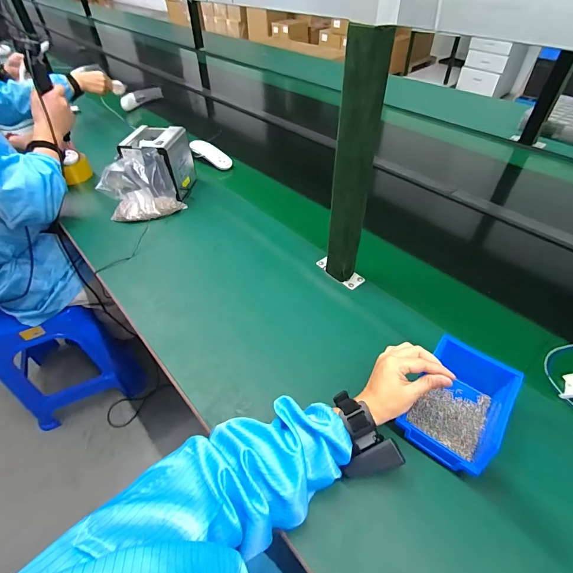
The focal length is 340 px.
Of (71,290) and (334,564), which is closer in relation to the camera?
(334,564)

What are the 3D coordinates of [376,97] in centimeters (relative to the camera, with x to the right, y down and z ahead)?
(11.6, -24.4, 43.5)

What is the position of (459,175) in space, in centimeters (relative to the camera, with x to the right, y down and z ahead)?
(123.2, -79.4, 239.7)

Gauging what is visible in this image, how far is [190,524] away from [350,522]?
206mm

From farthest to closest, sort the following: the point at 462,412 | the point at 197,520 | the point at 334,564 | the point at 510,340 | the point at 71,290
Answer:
the point at 71,290
the point at 510,340
the point at 462,412
the point at 334,564
the point at 197,520

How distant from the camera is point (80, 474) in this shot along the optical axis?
1060mm

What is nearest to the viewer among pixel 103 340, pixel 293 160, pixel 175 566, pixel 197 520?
pixel 175 566

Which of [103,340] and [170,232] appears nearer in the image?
[170,232]

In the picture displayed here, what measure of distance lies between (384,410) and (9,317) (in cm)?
103.1

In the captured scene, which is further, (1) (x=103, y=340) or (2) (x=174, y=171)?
(1) (x=103, y=340)

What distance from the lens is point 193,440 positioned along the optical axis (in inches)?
14.41

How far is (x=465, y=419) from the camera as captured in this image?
454mm

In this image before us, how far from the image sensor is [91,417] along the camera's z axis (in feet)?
3.837

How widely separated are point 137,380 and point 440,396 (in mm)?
1072

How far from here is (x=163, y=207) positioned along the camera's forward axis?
0.805 meters

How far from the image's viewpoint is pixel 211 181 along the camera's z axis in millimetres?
931

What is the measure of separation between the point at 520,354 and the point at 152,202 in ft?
2.624

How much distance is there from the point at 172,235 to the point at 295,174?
66.62 inches

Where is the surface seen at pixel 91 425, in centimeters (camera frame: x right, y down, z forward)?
(-66.9, 47.8, 115.7)

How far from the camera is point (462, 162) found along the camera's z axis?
2.351 meters

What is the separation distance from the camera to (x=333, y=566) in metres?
0.365

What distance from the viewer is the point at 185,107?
1848mm

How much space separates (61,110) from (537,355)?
1116mm
